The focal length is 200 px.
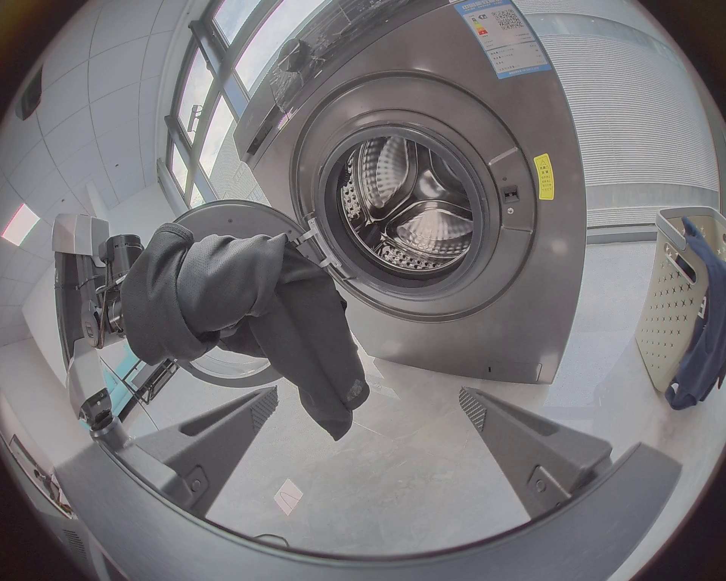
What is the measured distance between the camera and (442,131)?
0.195 m

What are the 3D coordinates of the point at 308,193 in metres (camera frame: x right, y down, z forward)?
(-0.114, -0.202, 0.378)

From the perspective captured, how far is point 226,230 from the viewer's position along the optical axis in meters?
0.349

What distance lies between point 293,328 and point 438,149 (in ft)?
0.901

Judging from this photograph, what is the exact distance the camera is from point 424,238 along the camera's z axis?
24.69 inches

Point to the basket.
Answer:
[674, 303]

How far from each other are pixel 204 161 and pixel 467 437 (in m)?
3.051

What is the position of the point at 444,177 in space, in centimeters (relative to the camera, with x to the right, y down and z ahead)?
(21.5, -29.8, 45.6)

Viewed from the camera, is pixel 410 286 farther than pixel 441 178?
No

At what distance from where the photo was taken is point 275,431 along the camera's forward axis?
0.600 metres

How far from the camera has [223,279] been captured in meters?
0.130

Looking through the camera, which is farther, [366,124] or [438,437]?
[438,437]

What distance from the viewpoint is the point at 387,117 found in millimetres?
213

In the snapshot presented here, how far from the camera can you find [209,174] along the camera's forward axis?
1765mm

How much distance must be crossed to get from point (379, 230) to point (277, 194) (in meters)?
0.361

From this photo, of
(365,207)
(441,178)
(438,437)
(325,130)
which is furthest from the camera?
(365,207)

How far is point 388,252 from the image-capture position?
689 millimetres

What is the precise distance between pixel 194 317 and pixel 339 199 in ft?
1.237
